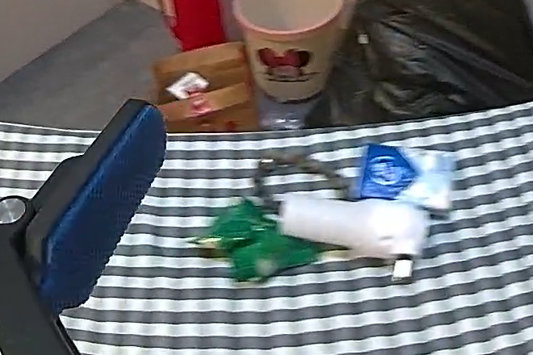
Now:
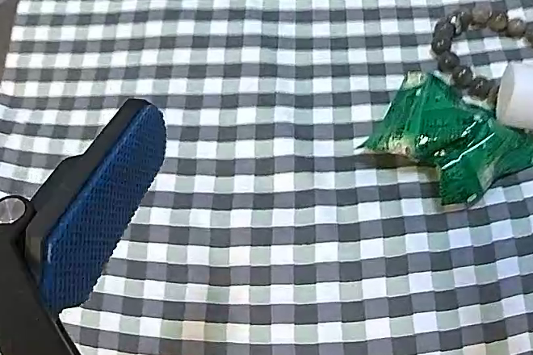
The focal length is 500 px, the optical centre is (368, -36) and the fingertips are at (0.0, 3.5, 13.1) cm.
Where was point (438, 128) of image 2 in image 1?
[232, 233]
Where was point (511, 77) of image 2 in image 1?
[286, 204]
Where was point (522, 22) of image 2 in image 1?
[320, 162]
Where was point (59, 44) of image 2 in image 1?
[5, 162]
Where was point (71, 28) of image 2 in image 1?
[14, 152]
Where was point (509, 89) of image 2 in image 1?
[284, 212]
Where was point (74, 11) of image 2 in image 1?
[16, 140]
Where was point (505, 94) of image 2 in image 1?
[283, 215]
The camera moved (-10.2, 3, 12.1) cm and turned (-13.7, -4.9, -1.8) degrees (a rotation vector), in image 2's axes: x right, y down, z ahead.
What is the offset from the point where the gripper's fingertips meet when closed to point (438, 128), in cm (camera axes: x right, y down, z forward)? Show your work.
Same point in image 1: (232, 233)
Lens distortion: too large to triangulate
Depth by eye ≈ 21.8 cm
Right of the camera ≈ 3.2 cm
Down from the camera ≈ 7.5 cm
From the fingertips = (right, down, depth) - fingertips = (3.2, 7.5, 21.8) - (0.0, 3.5, 13.1) = (3.2, 4.0, 8.7) cm
If I closed now, would that point be between the fingertips? no
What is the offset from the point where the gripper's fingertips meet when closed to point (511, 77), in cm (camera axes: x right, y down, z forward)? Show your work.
Same point in image 1: (286, 204)
Lens distortion: too large to triangulate
Depth by eye ≈ 22.8 cm
Right of the camera ≈ 6.8 cm
Down from the camera ≈ 5.4 cm
From the fingertips = (right, down, depth) - fingertips = (6.8, 5.4, 22.8) - (0.0, 3.5, 13.1) = (6.8, 1.9, 9.7) cm
If I closed now, would that point be between the fingertips? no
